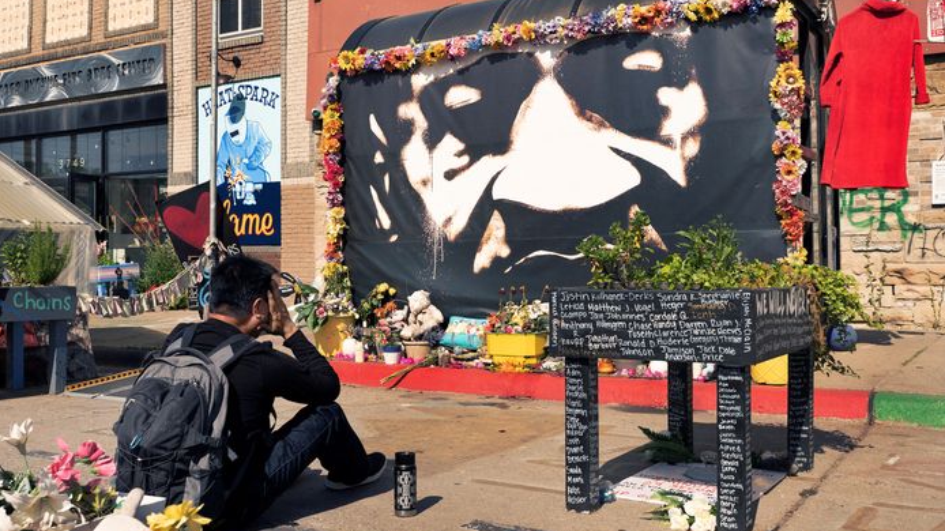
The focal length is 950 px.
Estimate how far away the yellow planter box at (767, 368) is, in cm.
878.1
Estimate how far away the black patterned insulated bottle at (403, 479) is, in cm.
517.2
